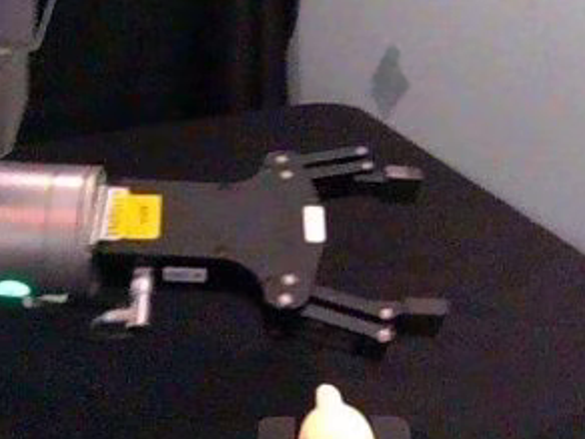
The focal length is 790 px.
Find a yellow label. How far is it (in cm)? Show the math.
Pixel: (133, 211)
Edge pixels: (109, 214), (161, 214)
Apparent span = 161 − 109 = 52 px
Physical span ≈ 2.2 cm
Distance = focal length × physical span / apparent span = 790 × 2.2 / 52 = 33.4 cm
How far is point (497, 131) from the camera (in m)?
0.67
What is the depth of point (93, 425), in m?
0.42
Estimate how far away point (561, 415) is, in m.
0.43
